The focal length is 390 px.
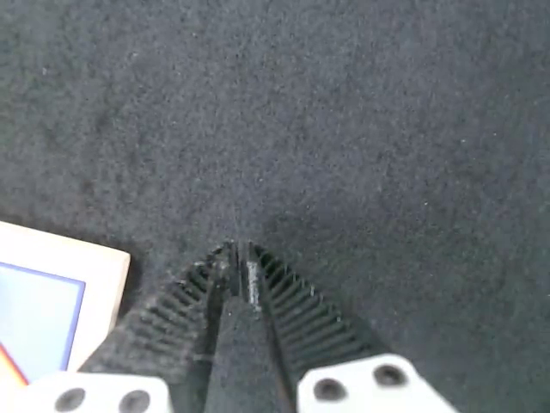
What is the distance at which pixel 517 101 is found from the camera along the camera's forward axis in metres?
0.136

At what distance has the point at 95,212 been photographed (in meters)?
0.133

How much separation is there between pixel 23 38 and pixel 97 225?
0.065 meters

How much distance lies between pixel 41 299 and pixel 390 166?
12.8 cm

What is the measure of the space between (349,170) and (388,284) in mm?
44

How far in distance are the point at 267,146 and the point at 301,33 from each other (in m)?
0.038

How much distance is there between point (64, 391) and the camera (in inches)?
2.83

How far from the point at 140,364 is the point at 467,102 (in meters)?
0.129

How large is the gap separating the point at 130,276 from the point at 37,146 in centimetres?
5.3

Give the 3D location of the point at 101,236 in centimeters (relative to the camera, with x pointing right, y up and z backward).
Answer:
(-5.8, -1.2, -13.4)

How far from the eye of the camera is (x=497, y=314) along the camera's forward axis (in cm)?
14.5

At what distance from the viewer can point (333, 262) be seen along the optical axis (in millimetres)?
139

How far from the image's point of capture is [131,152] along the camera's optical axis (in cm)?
13.1

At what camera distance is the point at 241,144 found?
0.133 metres

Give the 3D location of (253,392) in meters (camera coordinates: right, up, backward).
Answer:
(-0.006, -0.070, -0.143)

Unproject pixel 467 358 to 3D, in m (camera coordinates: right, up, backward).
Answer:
(0.073, -0.059, -0.146)

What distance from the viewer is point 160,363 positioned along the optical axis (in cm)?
8.0

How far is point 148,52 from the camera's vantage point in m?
0.128
